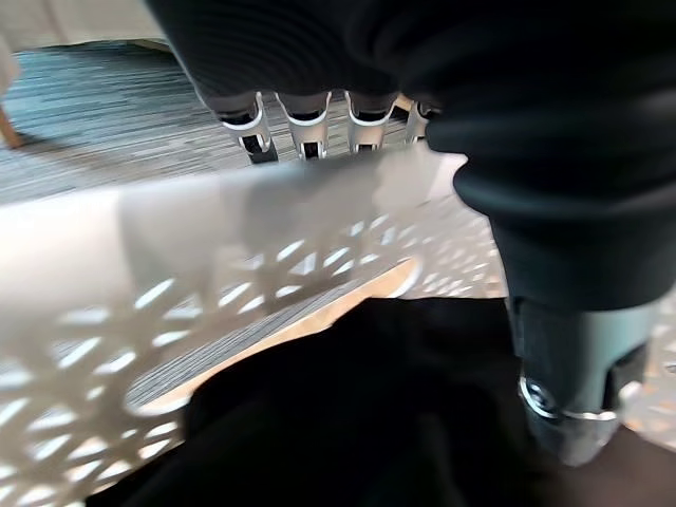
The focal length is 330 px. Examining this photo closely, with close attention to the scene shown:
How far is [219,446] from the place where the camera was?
0.288 ft

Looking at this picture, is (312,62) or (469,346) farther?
(469,346)

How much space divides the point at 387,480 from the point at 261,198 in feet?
0.34

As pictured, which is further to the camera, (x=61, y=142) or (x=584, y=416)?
(x=61, y=142)

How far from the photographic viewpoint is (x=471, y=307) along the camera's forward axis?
14.0 cm

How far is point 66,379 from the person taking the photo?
0.305 feet

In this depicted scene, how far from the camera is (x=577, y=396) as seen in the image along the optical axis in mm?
76

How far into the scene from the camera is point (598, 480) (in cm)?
13.9

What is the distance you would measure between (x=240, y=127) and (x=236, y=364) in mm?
77

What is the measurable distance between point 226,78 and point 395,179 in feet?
0.31

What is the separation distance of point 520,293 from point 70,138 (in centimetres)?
122.5

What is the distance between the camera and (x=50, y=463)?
8.4cm

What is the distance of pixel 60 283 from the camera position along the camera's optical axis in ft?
0.34

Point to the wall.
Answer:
(160,276)

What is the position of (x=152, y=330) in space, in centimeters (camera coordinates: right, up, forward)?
(-5.6, -1.7, 9.6)

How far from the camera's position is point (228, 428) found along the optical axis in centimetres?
9.1

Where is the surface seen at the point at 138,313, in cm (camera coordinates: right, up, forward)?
(-6.2, -1.2, 9.9)

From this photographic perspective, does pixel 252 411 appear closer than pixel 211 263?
Yes
